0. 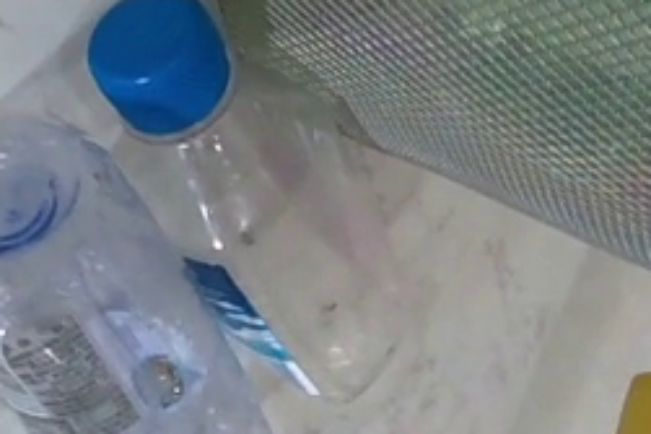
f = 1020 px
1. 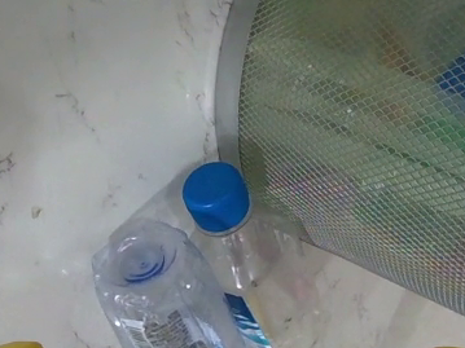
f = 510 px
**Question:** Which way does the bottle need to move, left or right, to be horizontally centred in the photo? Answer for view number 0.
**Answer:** right

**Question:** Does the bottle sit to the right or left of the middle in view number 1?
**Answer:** left

